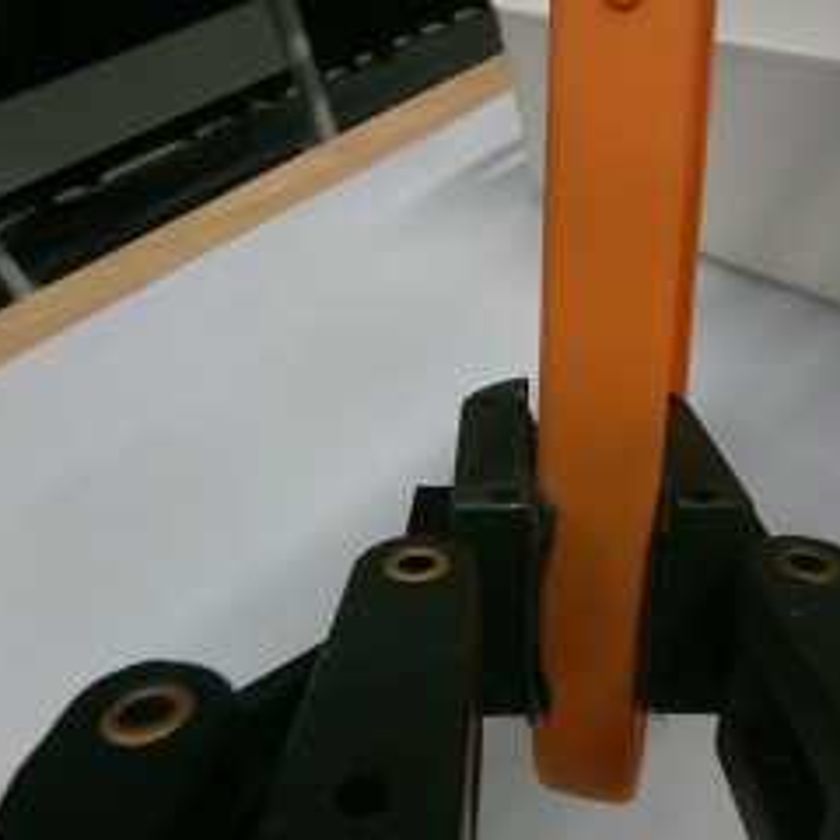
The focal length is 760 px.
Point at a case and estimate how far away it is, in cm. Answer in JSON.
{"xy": [621, 264], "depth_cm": 7.6}
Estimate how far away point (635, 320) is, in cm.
7.7
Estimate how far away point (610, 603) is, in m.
0.09
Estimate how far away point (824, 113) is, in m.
0.24
